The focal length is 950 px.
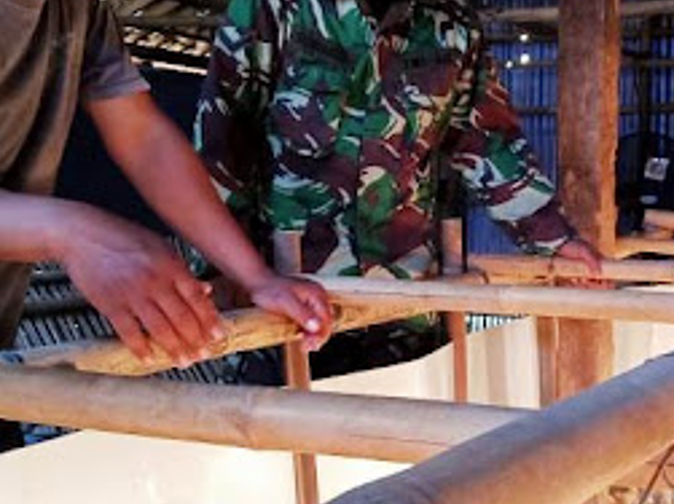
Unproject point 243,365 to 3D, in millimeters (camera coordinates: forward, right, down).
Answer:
(2551, -230, 294)

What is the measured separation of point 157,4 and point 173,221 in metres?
8.77

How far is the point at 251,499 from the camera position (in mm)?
2149

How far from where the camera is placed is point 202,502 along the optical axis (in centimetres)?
205

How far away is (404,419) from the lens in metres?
1.01

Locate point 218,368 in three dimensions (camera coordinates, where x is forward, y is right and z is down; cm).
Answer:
(582, -66, 68)

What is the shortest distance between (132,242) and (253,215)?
4.45 feet

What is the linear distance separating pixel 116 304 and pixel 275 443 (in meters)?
0.30

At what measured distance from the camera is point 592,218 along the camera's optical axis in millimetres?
3123

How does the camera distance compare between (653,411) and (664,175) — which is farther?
(664,175)

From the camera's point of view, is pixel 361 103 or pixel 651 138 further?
pixel 651 138

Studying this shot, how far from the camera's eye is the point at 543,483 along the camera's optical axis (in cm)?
62

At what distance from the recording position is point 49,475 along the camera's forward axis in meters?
1.78

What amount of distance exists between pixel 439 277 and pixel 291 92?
2.01ft

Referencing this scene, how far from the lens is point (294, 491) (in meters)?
2.24

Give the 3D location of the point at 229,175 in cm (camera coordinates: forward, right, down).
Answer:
(252, -26, -20)

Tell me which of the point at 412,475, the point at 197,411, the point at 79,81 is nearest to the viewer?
the point at 412,475

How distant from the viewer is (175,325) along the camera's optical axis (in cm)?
129

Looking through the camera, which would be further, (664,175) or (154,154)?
(664,175)

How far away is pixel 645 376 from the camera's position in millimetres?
851

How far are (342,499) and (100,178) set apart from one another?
30.1ft

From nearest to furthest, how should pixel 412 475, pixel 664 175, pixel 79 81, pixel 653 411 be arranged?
pixel 412 475
pixel 653 411
pixel 79 81
pixel 664 175

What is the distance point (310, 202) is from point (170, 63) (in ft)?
29.0
